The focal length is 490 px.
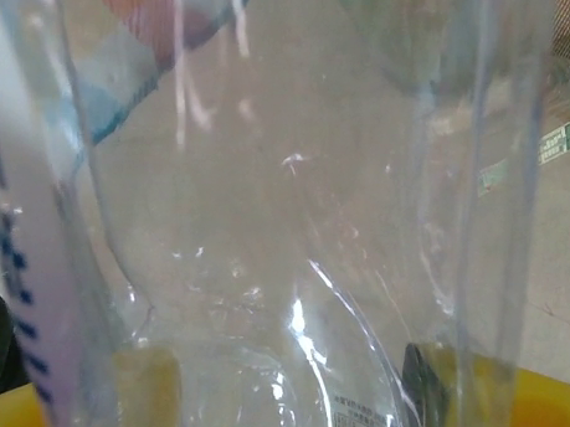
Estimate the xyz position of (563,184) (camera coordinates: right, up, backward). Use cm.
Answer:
(18.8, 2.0, -32.7)

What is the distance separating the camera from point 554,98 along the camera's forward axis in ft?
1.159

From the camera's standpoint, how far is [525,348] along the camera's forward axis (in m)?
0.296

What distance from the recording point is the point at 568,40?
12.66 inches

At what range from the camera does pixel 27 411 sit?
0.070 m

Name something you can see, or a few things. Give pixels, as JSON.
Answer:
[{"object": "upright clear bottle", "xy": [266, 135]}]

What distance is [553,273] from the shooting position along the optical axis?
306mm

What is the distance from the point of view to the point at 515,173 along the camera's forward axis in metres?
0.334

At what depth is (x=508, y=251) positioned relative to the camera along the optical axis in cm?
32.2

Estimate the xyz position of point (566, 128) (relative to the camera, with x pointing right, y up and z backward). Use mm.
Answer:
(179, 54, -305)

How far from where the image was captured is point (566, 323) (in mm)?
291
